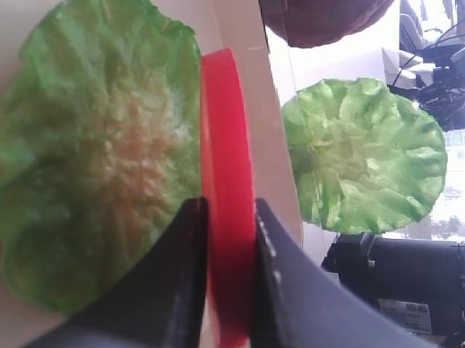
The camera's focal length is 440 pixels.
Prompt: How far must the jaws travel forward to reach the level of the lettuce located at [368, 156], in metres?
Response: 0.165

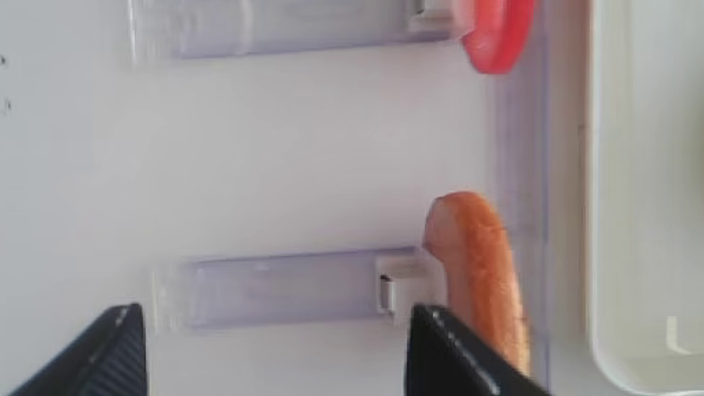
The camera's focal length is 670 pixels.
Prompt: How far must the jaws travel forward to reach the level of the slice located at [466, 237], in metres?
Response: 0.112

